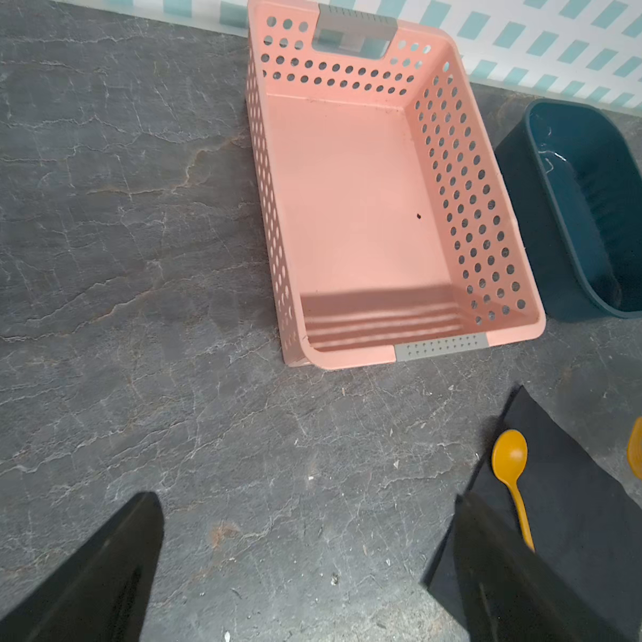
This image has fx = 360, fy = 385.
[request] Suppose you drive the end effector forward by 27 inches. Would you still come up short of the pink basket located at (468, 195)?
[reply] No
[request] Before approaching the pink basket located at (468, 195), how far must I move horizontally and vertically to be lined up? A rough figure will do.
[reply] Right 6 inches, up 1 inch
[request] Robot, is the blue tub located at (525, 183) under 9 inches from your finger tips?
[reply] No
